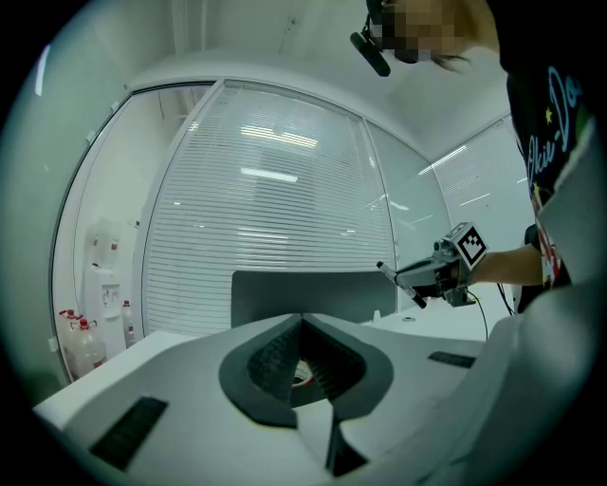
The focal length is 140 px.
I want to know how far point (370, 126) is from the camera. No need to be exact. 104 centimetres
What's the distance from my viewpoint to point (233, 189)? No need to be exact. 55 centimetres
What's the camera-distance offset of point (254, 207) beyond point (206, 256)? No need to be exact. 10 centimetres
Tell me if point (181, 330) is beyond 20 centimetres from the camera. yes
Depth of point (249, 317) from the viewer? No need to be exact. 44 centimetres
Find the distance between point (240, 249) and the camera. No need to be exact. 52 centimetres
